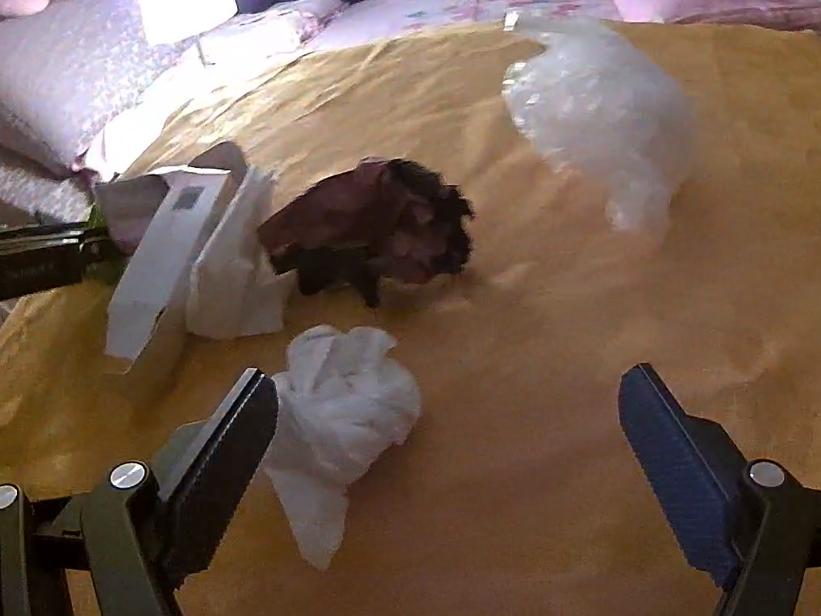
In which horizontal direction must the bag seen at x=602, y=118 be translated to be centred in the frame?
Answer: left
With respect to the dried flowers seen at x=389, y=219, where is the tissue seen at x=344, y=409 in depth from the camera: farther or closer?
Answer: closer
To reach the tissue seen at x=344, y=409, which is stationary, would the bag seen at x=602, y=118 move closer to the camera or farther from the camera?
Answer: closer
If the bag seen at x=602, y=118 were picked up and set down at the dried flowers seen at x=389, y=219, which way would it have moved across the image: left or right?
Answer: left
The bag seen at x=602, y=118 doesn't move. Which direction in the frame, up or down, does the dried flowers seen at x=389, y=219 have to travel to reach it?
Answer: up
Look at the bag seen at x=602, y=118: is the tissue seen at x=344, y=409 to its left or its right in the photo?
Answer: left
